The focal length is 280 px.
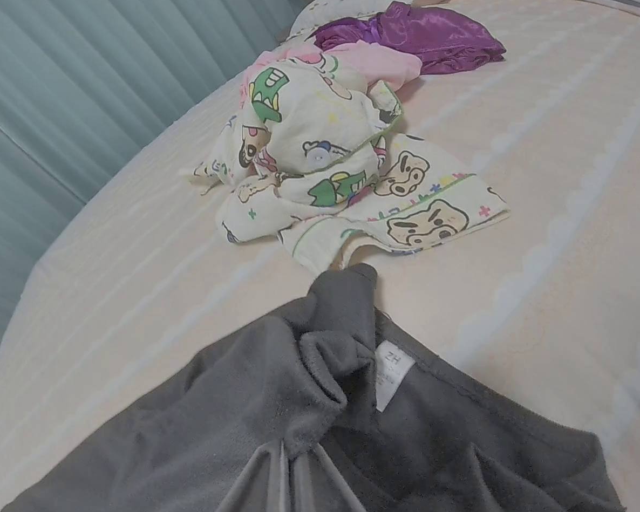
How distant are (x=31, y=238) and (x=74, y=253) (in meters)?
1.096

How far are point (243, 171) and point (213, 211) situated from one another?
0.090 meters

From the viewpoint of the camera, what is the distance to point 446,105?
0.270m

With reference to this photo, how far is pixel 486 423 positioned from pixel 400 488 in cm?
4.5

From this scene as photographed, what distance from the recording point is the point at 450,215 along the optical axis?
0.177 metres

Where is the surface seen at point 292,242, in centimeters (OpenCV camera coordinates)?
(-2.0, -1.0, 20.3)

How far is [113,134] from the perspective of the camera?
3.674 ft

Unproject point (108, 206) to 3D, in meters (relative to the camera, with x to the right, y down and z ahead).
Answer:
(-0.567, -0.154, 0.637)

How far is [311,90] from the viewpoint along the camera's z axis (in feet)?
0.592

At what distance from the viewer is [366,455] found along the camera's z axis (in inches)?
4.05

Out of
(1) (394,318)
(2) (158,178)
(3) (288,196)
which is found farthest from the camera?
(2) (158,178)

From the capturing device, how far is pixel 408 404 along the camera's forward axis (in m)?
0.113

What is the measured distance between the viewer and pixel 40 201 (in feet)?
3.378

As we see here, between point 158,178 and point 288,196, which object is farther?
point 158,178

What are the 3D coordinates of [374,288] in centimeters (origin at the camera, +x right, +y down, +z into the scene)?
(3.1, 1.8, 15.8)

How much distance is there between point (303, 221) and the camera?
0.687 feet

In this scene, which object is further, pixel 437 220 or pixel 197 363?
pixel 437 220

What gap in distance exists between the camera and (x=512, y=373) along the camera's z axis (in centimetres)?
10.9

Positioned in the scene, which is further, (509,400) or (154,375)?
(154,375)

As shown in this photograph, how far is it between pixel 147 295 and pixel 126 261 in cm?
13.0

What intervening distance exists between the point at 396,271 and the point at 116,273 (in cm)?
37.8

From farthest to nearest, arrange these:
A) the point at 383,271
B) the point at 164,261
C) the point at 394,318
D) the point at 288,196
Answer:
the point at 164,261, the point at 288,196, the point at 383,271, the point at 394,318

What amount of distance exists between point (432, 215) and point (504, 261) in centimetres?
5.6
